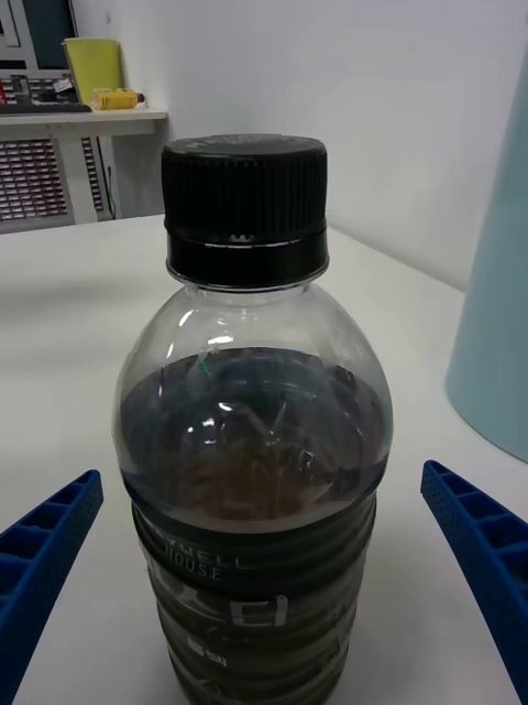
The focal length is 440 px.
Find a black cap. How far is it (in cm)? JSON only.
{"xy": [224, 212], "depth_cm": 7.4}
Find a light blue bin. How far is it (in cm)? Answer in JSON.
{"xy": [488, 370], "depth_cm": 26.1}
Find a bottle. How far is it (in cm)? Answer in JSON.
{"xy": [252, 442], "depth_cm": 8.5}
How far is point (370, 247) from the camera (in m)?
0.599
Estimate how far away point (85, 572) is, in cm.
19.9
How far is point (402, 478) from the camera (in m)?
0.247
